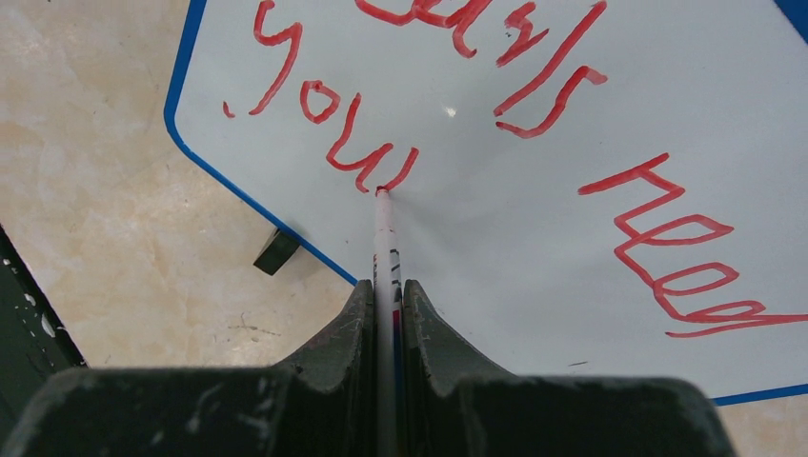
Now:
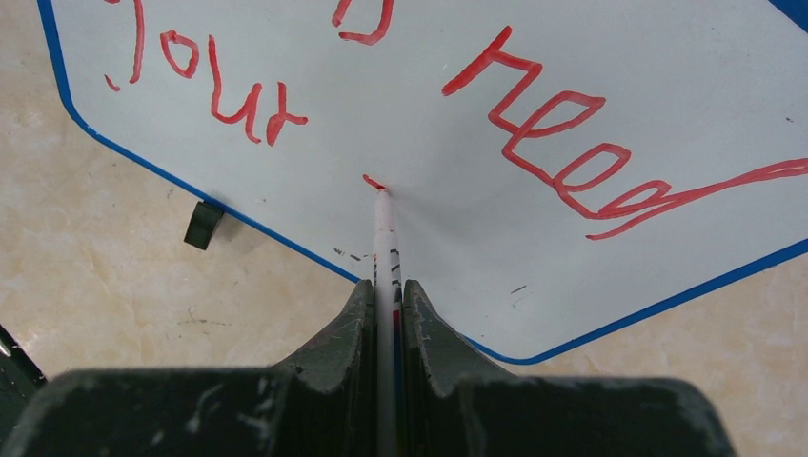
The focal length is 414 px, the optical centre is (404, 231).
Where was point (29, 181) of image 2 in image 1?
[105, 163]
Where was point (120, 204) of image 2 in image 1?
[192, 200]
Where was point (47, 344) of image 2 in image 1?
[93, 330]
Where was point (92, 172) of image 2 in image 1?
[171, 165]
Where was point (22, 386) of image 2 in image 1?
[61, 368]
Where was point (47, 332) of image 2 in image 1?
[95, 318]
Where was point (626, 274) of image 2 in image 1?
[690, 355]
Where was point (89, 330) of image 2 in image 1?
[137, 322]
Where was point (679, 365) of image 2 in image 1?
hidden
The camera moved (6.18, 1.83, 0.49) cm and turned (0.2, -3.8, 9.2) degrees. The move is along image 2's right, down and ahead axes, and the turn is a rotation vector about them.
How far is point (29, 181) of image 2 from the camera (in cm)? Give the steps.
Match in image 1: (105, 163)
Lens distortion: small
Corrected for the turn = (105, 163) rotated by (-0.2, 3.8, -9.2) degrees = (138, 212)
Shift in x = 138 - 29 = 109 px
Pixels from centre = 138 - 404 = -266 px
Depth = (focal length * move right - pixels from centre * move ahead) / shift = (414 * 6.18 - (-266) * 0.49) / 109 = (2558.52 - (-130.34)) / 109 = 2688.86 / 109 = 24.7 cm
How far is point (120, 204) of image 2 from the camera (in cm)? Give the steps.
Match in image 1: (192, 200)
Lens distortion: small
Corrected for the turn = (192, 200) rotated by (-0.2, 3.8, -9.2) degrees = (223, 233)
Shift in x = 223 - 120 = 103 px
Pixels from centre = 223 - 404 = -181 px
Depth = (focal length * move right - pixels from centre * move ahead) / shift = (414 * 6.18 - (-181) * 0.49) / 103 = (2558.52 - (-88.69)) / 103 = 2647.21 / 103 = 25.7 cm
